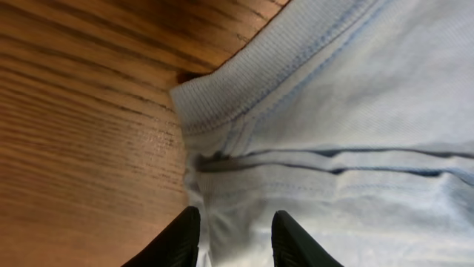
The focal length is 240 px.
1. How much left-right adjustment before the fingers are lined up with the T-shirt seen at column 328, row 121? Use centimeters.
I'd say 3.8 centimeters right.
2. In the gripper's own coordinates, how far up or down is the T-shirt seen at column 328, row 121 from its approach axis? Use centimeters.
Shift 3.4 centimeters up.
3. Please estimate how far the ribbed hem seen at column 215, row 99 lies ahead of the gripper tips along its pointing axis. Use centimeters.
Looks like 1.7 centimeters.
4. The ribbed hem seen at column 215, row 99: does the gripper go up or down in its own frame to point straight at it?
Move up.
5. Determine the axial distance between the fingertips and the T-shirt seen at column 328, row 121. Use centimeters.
2.0 centimeters ahead.
